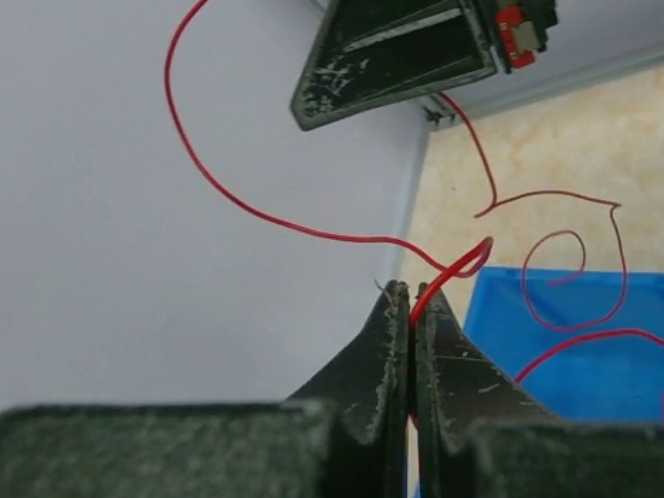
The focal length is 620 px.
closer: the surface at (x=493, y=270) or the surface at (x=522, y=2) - the surface at (x=522, y=2)
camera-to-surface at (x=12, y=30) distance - 562 mm
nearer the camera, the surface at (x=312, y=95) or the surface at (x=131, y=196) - the surface at (x=312, y=95)
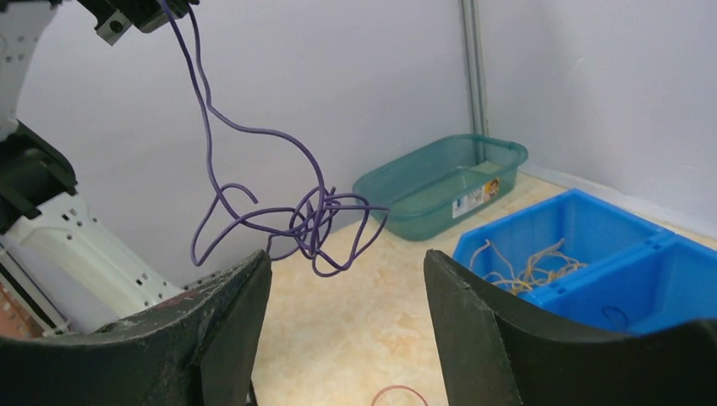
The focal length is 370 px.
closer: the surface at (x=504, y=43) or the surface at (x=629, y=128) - the surface at (x=629, y=128)
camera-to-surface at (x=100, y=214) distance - 669 mm
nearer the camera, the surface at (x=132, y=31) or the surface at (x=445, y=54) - the surface at (x=132, y=31)
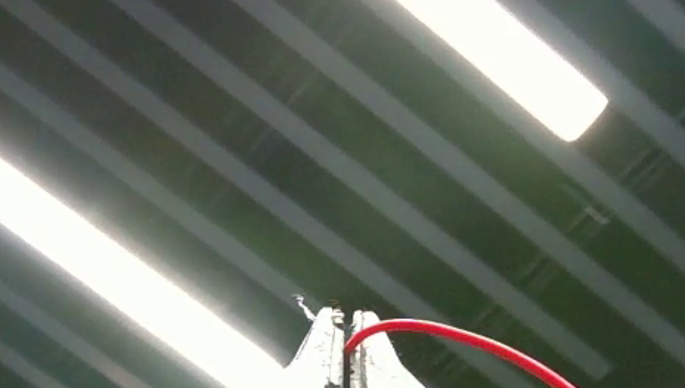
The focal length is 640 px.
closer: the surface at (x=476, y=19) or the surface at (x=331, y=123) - the surface at (x=476, y=19)
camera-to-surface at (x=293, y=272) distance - 1523 mm
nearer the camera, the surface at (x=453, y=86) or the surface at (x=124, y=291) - the surface at (x=453, y=86)
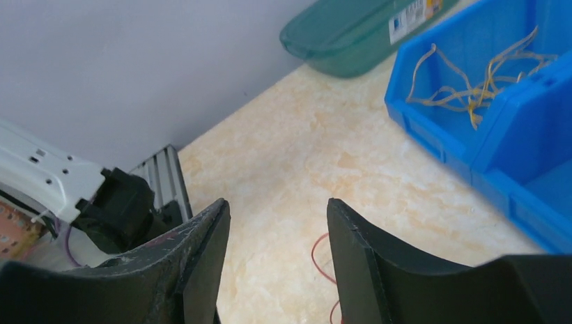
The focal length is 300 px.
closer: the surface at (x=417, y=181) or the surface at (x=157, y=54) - the surface at (x=417, y=181)
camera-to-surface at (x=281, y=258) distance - 365 mm
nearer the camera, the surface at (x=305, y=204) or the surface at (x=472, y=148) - the surface at (x=472, y=148)
